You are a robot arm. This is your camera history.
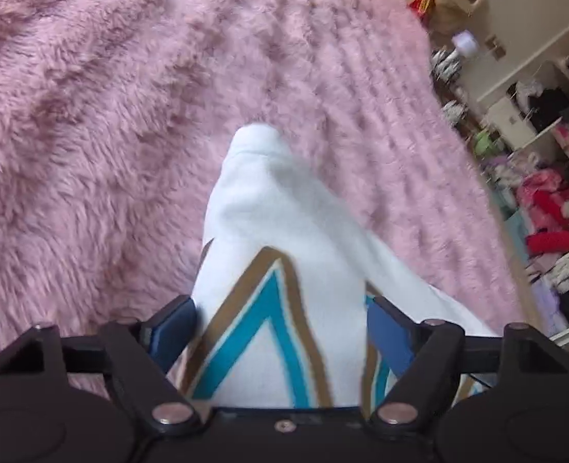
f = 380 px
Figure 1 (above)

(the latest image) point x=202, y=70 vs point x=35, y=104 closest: Point x=35, y=104.
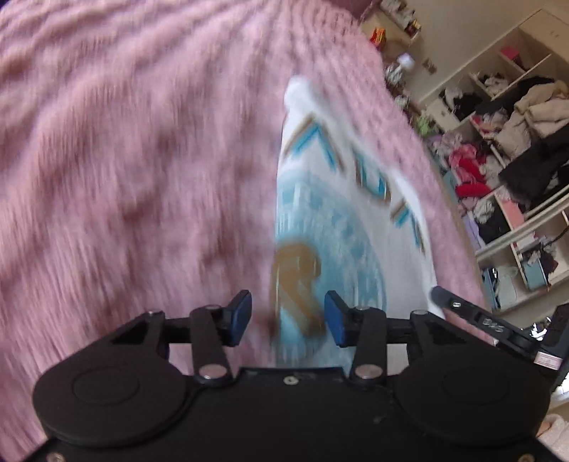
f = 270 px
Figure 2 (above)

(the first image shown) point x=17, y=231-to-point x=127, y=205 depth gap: 5.0cm.
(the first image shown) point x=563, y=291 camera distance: 159.3cm.
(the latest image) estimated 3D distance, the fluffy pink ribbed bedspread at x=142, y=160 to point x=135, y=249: 7.8cm.
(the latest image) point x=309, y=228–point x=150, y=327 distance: 15.3cm.
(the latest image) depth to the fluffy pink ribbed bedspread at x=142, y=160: 18.5cm.
